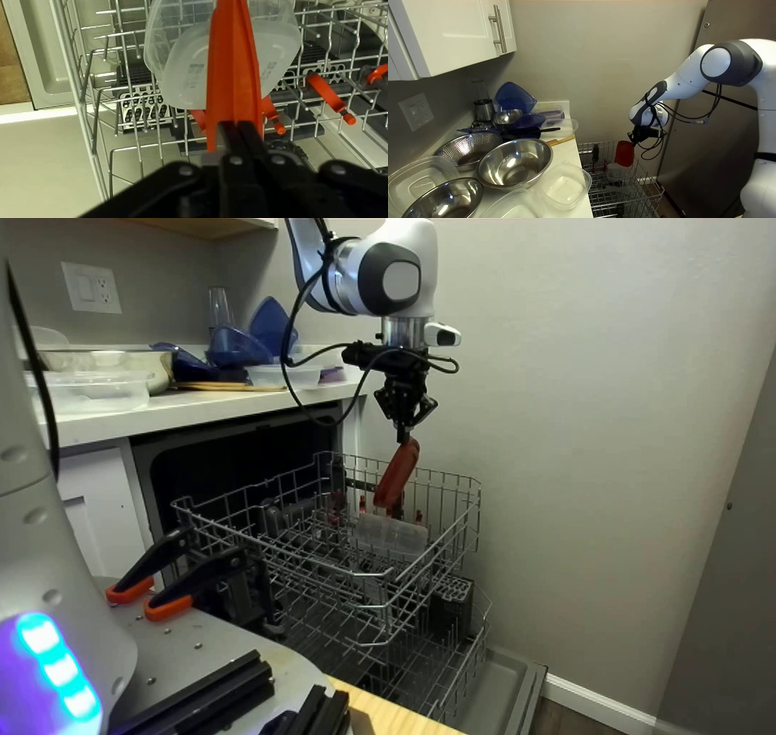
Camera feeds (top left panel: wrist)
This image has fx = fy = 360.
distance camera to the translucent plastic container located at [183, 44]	13in
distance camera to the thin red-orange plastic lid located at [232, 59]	7in
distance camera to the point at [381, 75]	21in
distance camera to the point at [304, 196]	4in
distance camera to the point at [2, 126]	36in
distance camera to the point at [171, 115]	22in
